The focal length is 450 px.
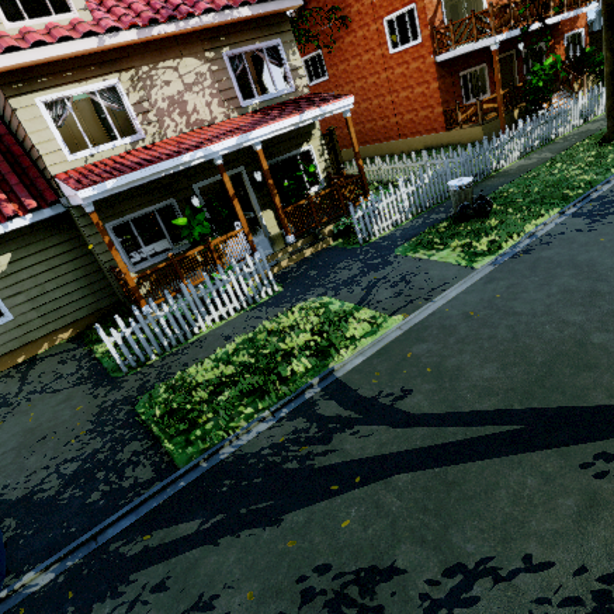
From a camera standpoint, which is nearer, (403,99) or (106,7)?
(106,7)

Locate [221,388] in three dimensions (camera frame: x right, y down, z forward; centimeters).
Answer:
(-150, 149, 808)

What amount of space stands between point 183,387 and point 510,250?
7.34m

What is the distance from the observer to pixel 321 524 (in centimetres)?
468

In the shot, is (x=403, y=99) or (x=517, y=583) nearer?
(x=517, y=583)

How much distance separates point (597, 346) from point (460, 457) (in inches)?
105

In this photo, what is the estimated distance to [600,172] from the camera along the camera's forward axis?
12243 mm

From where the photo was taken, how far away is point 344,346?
811cm

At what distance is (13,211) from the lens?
11.9 metres

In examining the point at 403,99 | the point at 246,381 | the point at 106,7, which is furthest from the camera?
the point at 403,99

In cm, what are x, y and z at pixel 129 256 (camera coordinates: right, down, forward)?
(-721, -195, 1970)

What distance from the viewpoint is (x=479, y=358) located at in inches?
252

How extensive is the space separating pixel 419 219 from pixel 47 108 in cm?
975

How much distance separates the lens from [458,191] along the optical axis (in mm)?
11792

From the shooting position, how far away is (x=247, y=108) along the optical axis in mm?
14273

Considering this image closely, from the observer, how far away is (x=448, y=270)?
958 centimetres

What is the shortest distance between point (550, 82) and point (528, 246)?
44.0 ft

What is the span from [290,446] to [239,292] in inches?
221

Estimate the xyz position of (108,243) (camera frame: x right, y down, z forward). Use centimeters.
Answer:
(-450, -137, 1106)

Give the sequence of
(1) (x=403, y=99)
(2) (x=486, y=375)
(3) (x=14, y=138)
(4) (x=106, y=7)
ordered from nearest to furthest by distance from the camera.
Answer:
1. (2) (x=486, y=375)
2. (4) (x=106, y=7)
3. (3) (x=14, y=138)
4. (1) (x=403, y=99)

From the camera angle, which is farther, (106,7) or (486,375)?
(106,7)

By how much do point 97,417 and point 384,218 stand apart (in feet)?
29.2

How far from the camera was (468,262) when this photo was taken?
9.69 m
